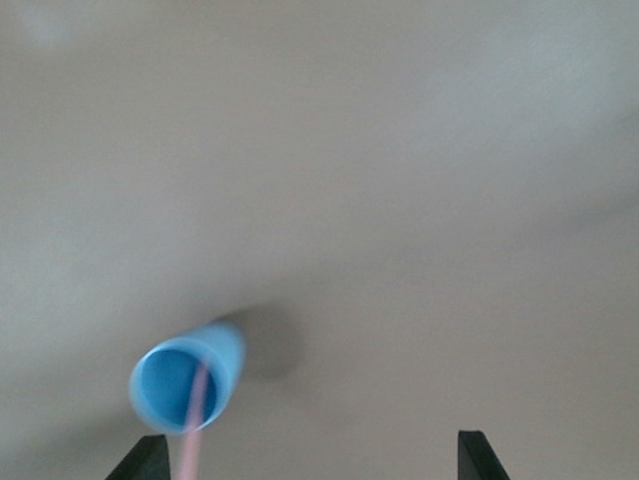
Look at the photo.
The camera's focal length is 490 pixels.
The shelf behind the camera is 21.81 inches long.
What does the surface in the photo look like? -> A plain, smooth greyish surface
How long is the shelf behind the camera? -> 21.81 inches
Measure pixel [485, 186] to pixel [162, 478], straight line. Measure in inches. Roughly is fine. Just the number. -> 16
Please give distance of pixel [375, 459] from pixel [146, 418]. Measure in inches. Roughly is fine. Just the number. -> 10
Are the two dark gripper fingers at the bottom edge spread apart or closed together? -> The gripper fingers are spread apart.
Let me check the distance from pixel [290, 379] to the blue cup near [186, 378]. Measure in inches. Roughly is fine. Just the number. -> 4
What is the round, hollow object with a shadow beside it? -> It looks like a plain blue cup.
